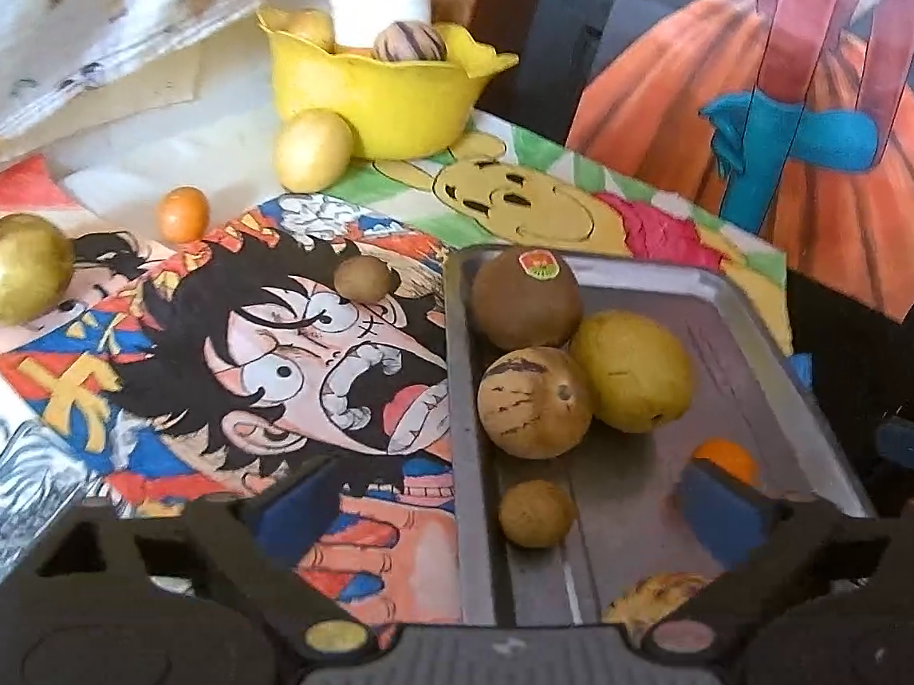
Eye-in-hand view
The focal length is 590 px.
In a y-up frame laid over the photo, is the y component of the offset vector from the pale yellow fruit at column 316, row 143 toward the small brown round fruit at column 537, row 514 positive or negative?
Negative.
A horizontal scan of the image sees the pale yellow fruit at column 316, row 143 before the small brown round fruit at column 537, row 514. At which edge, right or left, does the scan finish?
Right.
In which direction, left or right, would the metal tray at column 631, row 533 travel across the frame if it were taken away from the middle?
Right.
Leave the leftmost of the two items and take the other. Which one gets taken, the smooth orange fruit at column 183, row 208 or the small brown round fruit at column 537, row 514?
The small brown round fruit.
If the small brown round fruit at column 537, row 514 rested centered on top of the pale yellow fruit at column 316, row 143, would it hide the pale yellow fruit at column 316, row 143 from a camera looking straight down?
No.
